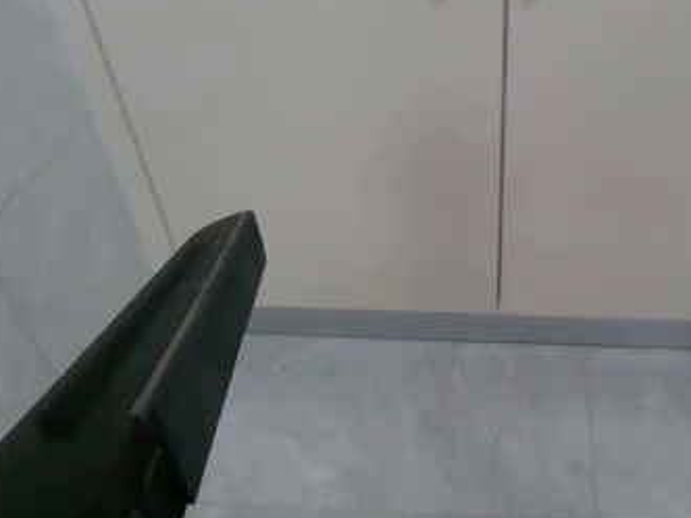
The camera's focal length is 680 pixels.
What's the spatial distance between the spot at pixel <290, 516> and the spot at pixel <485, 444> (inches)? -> About 9.8 in.
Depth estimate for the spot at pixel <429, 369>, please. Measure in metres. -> About 0.946 m.
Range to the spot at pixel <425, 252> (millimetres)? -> It's 807 mm away.
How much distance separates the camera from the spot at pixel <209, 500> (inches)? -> 32.4 in from the camera.
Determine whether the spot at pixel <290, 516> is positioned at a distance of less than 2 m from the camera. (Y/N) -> Y.
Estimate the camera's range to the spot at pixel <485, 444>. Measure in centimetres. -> That's 83.1 cm.
